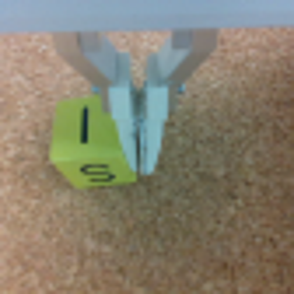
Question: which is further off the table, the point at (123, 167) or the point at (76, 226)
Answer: The point at (123, 167)

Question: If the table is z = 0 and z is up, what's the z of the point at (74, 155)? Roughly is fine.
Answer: 0.04 meters

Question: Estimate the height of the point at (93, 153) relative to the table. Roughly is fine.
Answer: 0.04 meters

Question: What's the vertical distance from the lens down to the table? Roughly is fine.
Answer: 0.19 meters

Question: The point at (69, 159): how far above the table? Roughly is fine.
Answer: 0.04 meters

